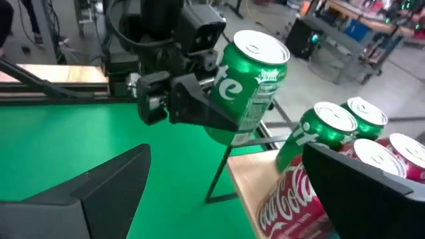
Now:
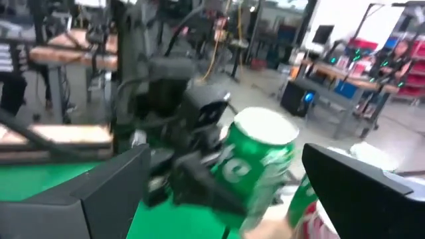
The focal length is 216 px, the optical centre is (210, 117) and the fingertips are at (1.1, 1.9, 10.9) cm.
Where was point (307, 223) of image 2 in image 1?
[293, 173]
